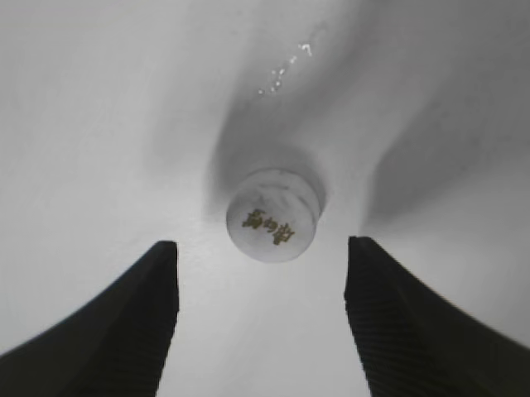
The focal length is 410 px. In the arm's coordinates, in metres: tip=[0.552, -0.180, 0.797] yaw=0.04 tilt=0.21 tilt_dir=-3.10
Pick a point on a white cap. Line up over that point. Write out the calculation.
White cap: pixel (273, 213)
Spot straight below the gripper: (268, 251)
Error right in the picture ≈ 0.002 m
Error up in the picture ≈ 0.014 m
Picture right, in the arm's axes = (cos(yaw), sin(yaw)) = (cos(0.04), sin(0.04)) = (0.999, 0.040)
Picture up, in the arm's axes = (-sin(yaw), cos(yaw)) = (-0.040, 0.999)
Move = error right × picture right + error up × picture up = 0.002 × (0.999, 0.040) + 0.014 × (-0.040, 0.999) = (0.001, 0.014) m
Target = tip + move = (0.552, -0.180) + (0.001, 0.014) = (0.553, -0.166) m
Length of the move = √(0.001² + 0.014²) = 0.014 m
Lined up before moving (within 0.02 m)? 0.014 < 0.02, so yes
